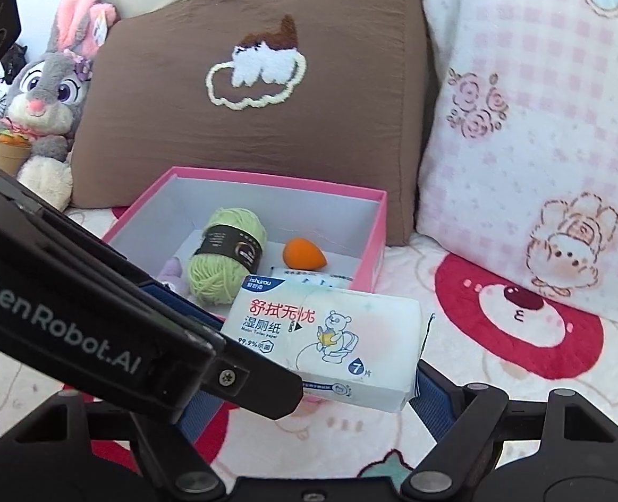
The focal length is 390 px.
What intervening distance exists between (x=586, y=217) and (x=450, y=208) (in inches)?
6.49

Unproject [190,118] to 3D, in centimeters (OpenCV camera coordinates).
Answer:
(-16.7, -19.0, 52.3)

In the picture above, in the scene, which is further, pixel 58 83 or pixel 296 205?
pixel 58 83

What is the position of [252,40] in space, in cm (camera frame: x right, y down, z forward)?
(-7.4, -27.5, 46.0)

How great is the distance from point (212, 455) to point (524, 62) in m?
0.487

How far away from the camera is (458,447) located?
64 mm

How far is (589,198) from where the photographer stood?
35.0 centimetres

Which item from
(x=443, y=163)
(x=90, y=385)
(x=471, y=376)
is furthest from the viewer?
(x=443, y=163)

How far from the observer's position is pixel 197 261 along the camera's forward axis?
0.431 meters

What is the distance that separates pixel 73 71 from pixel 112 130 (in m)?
0.239

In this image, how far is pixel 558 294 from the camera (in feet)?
1.346

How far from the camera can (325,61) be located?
0.420 metres

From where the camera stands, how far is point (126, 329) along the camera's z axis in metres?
0.064

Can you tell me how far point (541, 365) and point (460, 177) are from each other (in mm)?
228

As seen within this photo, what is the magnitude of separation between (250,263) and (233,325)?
0.304 metres

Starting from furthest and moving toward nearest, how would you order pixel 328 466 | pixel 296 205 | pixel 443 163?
pixel 296 205, pixel 443 163, pixel 328 466

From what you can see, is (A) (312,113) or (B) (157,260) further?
(B) (157,260)

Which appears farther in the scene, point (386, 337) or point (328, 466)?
point (328, 466)

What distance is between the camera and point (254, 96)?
18.50 inches

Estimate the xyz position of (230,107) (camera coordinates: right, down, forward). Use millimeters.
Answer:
(-102, -190, 490)

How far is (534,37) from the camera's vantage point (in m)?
0.305

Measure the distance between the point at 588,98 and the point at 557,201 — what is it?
12.0 cm

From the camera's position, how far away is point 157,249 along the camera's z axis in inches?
19.84
